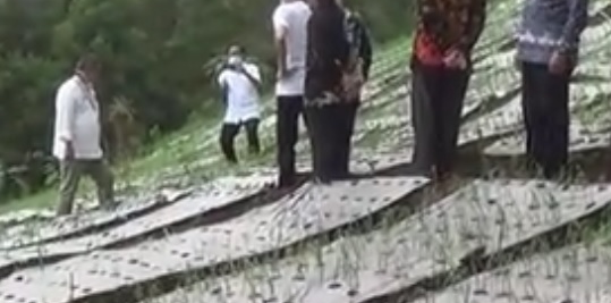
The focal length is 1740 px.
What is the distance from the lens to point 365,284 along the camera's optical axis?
23.6 ft

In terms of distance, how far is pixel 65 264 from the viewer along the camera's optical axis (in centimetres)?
923

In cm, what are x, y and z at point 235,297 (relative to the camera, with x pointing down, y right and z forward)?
(62, -30, 743)

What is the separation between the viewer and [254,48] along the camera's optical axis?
88.9 feet

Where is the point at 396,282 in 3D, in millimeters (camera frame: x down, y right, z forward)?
(534, 371, 7108)

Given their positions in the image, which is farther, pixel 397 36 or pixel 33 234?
pixel 397 36

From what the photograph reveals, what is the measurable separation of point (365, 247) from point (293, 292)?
91 centimetres

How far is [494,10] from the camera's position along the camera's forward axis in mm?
23695

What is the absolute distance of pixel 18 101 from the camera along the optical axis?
29.9 metres

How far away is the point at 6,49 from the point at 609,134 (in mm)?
23633

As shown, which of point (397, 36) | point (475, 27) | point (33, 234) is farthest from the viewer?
point (397, 36)

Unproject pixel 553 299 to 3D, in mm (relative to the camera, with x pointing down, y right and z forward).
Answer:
(533, 898, 6265)

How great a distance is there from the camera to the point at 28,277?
910 centimetres

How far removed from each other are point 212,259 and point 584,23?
2.25 meters

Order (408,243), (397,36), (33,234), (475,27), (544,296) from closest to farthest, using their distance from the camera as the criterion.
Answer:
1. (544,296)
2. (408,243)
3. (475,27)
4. (33,234)
5. (397,36)

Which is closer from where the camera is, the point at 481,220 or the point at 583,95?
the point at 481,220

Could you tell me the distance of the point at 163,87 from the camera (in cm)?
2949

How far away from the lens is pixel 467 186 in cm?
911

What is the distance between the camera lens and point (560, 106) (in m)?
9.13

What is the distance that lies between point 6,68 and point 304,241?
2273 centimetres

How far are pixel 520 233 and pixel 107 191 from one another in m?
5.64

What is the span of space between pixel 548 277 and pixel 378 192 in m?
2.97
